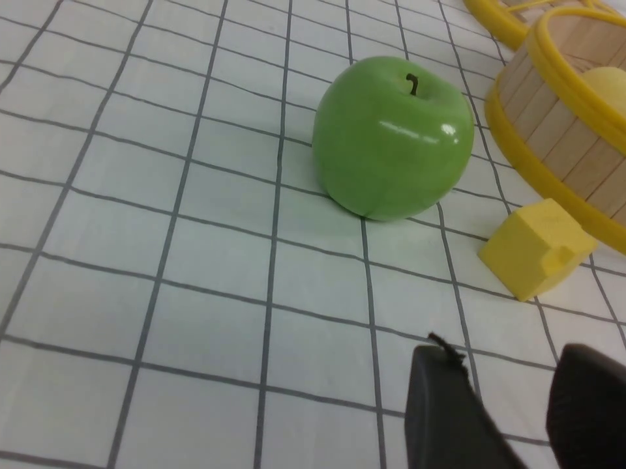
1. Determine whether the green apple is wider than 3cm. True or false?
True
